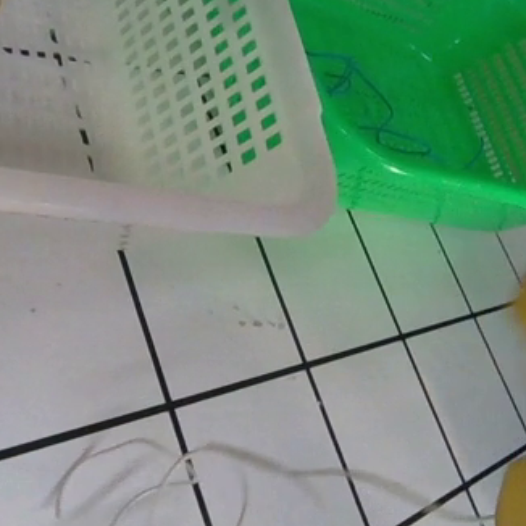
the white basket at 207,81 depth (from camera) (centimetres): 31.6
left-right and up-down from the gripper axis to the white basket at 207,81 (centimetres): right: 1.5 and up: 1.1
